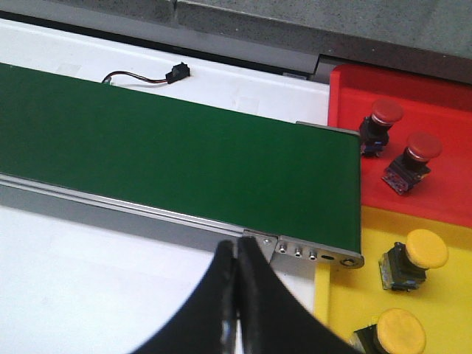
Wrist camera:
Q1. If a grayscale depth render shows close things white and distant things black, which would be whiter, the red dome-capped push button seen at (387, 112) or the yellow button seen at (400, 332)?
A1. The yellow button

Q2. If this were one lens of a stereo pair, which would show the larger disparity between left and right images: the yellow button seen at (400, 332) or the red dome-capped push button seen at (387, 112)?
A2. The yellow button

Q3. In photo terms, if a rope tied to the yellow button seen at (400, 332) is pulled rightwards, does the yellow button seen at (400, 332) move away from the centre or toward the centre?
A3. Away from the centre

Q4. Which border of the frame, right or left, lies nearest the red dome-capped push button seen at (387, 112)?
A4. Right

Q5. Placing a thin print of this photo face down on a lightbox and looking down through the paper, which side would the yellow tray seen at (351, 299) appear on: left or right?
A5. Left

